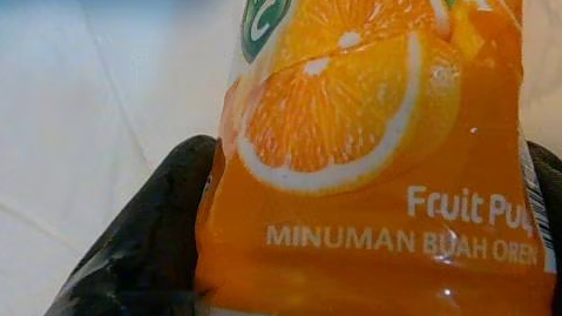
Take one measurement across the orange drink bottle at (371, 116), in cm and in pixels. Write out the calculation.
Actual size: about 4.4 cm
Edges: (222, 116), (518, 116)
Apparent size = 518 - 222 = 296 px
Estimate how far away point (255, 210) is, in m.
0.064
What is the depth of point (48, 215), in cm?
11.9
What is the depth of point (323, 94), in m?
0.066
